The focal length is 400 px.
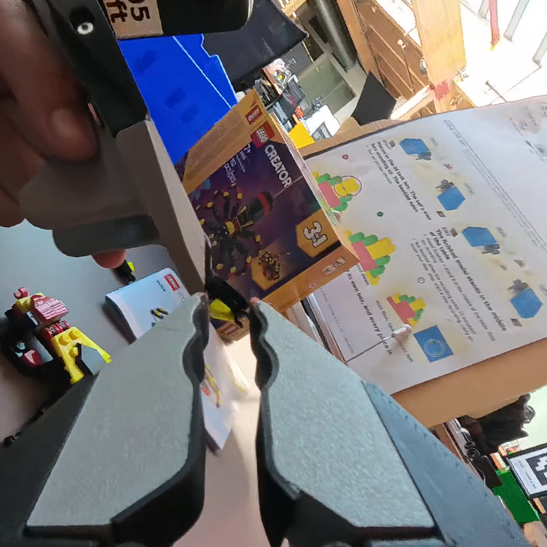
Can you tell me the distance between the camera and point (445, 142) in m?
0.508

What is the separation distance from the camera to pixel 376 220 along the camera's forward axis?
45.3 centimetres

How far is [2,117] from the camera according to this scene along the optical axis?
16.3cm

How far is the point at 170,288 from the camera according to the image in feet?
1.092

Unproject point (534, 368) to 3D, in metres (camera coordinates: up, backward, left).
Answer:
(-0.090, -0.368, -0.227)

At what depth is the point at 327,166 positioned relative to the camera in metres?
0.493

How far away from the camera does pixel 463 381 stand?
1.186 feet

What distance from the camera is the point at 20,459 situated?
0.065 meters

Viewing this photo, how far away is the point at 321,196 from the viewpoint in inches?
14.86

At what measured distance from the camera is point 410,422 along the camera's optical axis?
83mm
